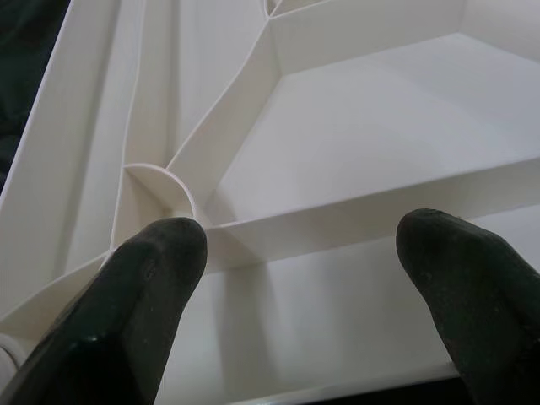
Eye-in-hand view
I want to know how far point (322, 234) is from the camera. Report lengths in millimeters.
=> 125 millimeters
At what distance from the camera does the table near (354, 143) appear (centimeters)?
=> 16.5 centimeters
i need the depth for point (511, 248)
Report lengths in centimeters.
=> 7.1 centimeters
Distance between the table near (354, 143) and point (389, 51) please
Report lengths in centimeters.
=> 7.7 centimeters
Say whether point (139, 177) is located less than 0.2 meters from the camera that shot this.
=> yes
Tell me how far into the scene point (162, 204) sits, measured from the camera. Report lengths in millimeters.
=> 149 millimeters
